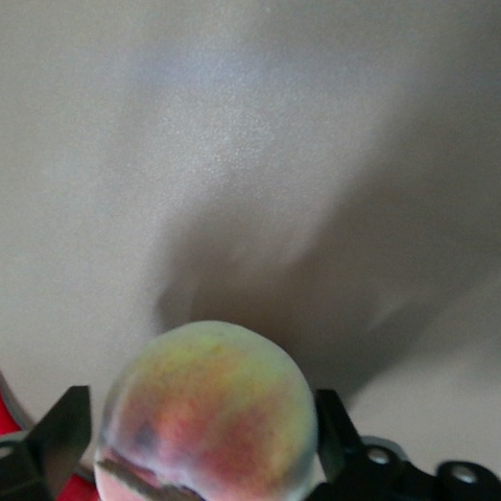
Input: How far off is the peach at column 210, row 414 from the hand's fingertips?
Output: 0.049 m
